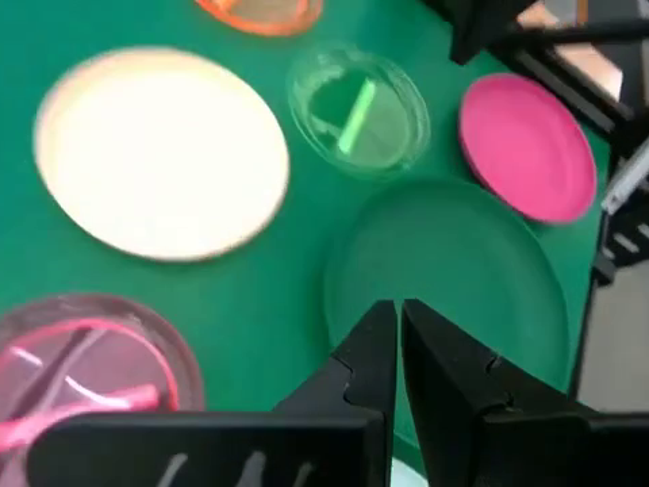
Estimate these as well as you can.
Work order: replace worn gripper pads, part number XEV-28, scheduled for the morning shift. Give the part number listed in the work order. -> Part number XEV-28
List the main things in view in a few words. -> Several plates, clear dish, green stick, black gripper
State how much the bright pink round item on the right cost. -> I can't tell its price from the photo.
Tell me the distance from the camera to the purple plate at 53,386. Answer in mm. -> 297mm
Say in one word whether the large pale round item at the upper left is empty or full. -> Empty
